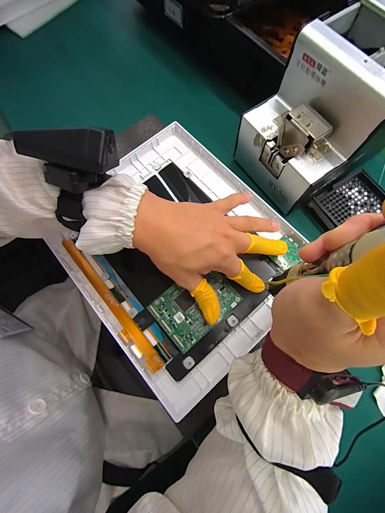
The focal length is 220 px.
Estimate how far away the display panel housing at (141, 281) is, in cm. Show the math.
Opposite edges: (112, 172), (270, 327)
Physical size: about 29.3 cm
Size in pixels = sqrt((270 - 112)^2 + (327 - 172)^2) = 221 px
Depth = focal length * physical size / size in pixels = 220 * 29.3 / 221 = 29.2 cm
